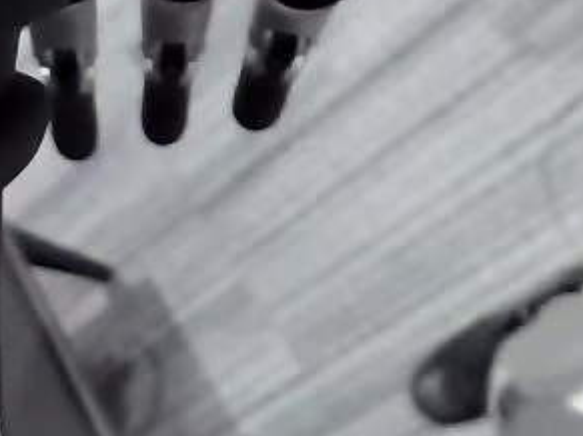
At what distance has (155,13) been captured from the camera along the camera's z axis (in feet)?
0.42

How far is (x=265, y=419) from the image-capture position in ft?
2.00

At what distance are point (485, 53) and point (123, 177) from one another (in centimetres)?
39.1

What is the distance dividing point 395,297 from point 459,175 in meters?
0.12

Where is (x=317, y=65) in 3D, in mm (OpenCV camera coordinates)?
(24, -160, 657)

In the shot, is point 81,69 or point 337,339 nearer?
point 81,69

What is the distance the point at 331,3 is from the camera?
12.5 cm

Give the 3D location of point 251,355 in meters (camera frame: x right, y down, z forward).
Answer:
(-0.041, 0.140, 0.624)

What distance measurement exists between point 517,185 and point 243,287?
0.879ft

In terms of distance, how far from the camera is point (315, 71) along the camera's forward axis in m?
0.66

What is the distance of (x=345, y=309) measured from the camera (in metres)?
0.60

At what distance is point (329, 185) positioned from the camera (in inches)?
24.75

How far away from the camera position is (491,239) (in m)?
0.58

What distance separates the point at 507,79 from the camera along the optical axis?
1.950ft

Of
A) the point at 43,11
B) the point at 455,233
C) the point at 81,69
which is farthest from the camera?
the point at 455,233

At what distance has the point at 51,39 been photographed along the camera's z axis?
124 mm

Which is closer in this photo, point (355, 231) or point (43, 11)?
point (43, 11)

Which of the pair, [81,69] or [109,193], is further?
[109,193]

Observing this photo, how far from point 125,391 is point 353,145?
14.28 inches

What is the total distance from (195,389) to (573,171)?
0.40 m

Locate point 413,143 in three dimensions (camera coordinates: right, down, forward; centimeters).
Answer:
(11.2, -7.1, 61.3)

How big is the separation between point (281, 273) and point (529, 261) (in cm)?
21.8

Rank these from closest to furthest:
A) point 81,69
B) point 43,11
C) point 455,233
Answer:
point 43,11 → point 81,69 → point 455,233
